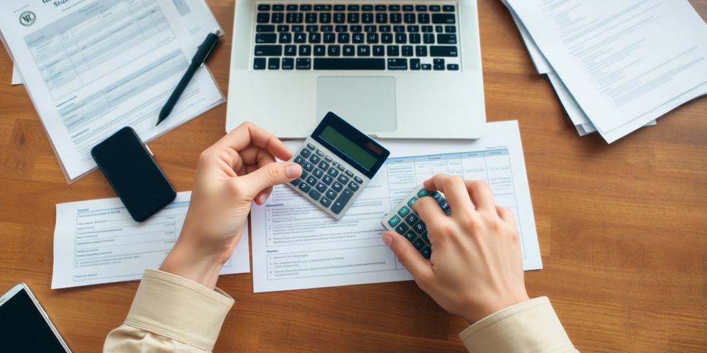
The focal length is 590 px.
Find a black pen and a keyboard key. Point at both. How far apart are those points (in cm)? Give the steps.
Black pen: pixel (189, 74), depth ≈ 74.9 cm
Keyboard key: pixel (349, 63), depth ≈ 73.7 cm
Gap across the image ≈ 20.3 cm
Depth gap = 74.9 - 73.7 = 1.2 cm
Total distance = √(gap across the image² + depth gap²) = √(20.3² + 1.2²) = 20.3 cm
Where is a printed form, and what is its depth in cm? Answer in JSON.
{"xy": [359, 231], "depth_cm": 70.7}
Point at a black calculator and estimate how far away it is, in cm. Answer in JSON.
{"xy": [336, 165], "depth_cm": 71.6}
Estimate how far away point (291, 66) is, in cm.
73.7
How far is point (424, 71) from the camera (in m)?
0.734
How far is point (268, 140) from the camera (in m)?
0.691
